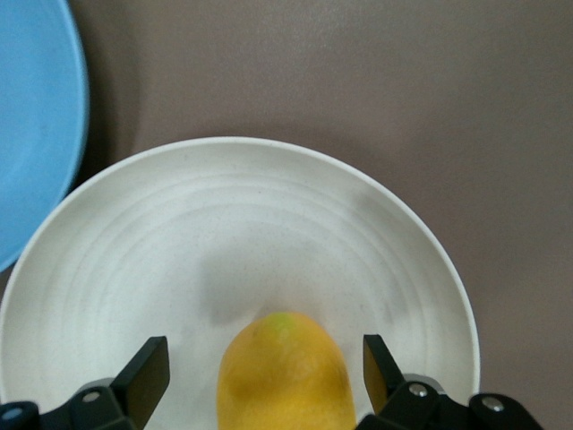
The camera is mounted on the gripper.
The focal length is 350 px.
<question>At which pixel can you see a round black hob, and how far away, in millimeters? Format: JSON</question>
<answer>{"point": null, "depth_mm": null}</answer>
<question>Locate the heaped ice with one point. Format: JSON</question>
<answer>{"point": null}</answer>
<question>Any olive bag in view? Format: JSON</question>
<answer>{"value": false}</answer>
